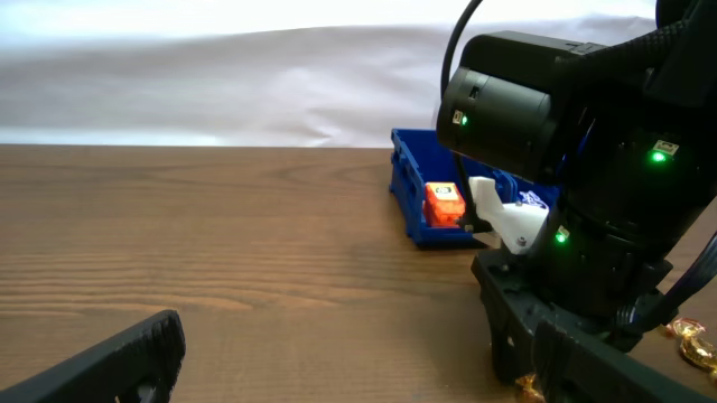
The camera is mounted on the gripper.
Based on this wrist cam shot, is the tray at column 409, row 191 left of where the TCP is now?
no
How far forward, along the gripper's axis, is the tray at column 409, row 191 from the tips of the jaws?
about 30.8 cm
